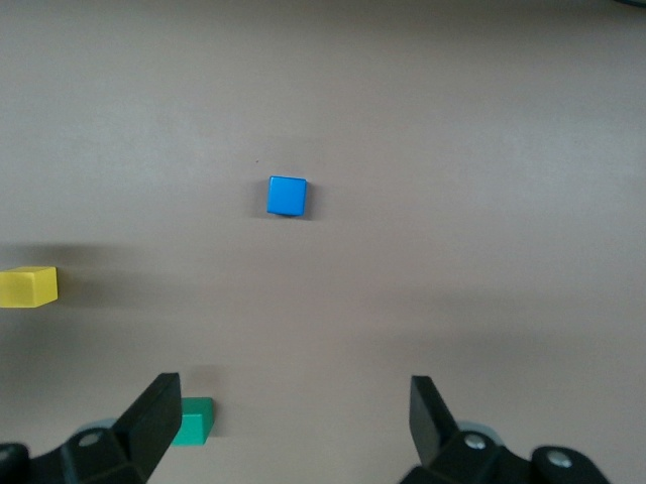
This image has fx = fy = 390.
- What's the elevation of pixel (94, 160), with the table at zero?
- It's 0.0 cm up.
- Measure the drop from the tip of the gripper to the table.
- I'd estimate 42.8 cm.
